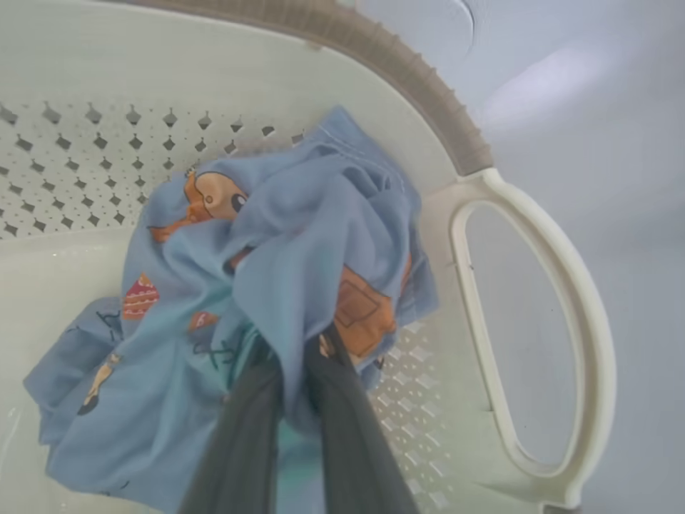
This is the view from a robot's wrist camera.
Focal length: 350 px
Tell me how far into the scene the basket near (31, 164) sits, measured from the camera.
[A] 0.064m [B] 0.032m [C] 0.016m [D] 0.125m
[D]
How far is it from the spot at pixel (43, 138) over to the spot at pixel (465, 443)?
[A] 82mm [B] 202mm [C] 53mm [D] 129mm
[B]
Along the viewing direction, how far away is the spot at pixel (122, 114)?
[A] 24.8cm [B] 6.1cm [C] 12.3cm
[C]
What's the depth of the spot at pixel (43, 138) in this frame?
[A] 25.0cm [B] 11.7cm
[B]
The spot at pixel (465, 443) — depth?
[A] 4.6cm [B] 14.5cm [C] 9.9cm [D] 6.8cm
[B]
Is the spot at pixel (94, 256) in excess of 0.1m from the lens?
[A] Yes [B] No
[A]
